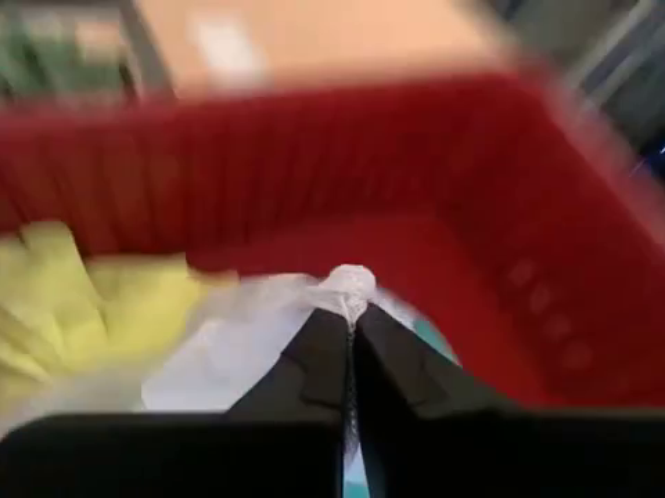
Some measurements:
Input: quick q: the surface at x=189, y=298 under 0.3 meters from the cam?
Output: no
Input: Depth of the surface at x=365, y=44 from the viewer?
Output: About 77.1 centimeters.
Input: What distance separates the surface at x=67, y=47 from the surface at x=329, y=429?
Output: roughly 51.5 centimeters
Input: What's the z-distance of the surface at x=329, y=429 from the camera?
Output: I'd estimate 3.4 centimeters.
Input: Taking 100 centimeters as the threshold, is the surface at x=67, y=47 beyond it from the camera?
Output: no
